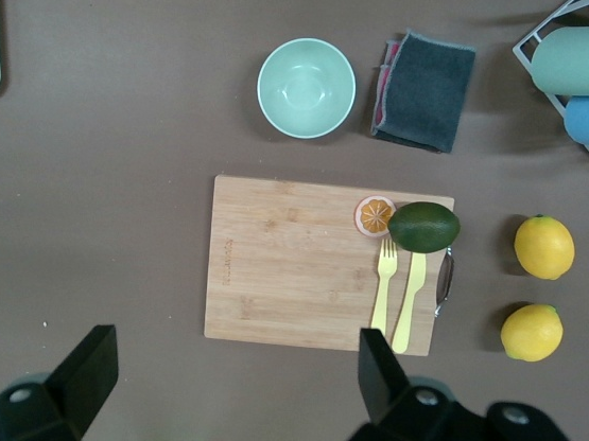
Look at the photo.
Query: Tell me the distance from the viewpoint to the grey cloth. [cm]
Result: 53.4 cm
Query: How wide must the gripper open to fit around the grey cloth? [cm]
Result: 10.6 cm
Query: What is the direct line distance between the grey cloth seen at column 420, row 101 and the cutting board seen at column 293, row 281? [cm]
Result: 29.8 cm
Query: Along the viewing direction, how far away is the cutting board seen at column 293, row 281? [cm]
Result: 58.0 cm
